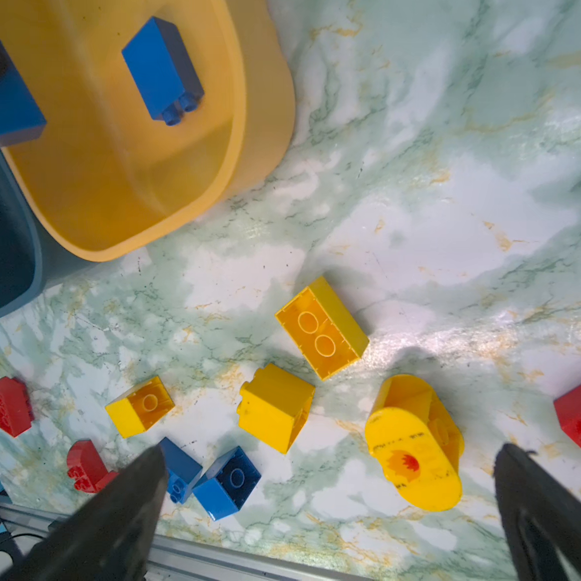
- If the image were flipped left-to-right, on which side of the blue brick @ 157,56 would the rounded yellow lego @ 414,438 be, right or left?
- Left
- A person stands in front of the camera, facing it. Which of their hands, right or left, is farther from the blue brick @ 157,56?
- Left
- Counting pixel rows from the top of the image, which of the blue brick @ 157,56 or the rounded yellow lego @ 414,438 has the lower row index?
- The blue brick
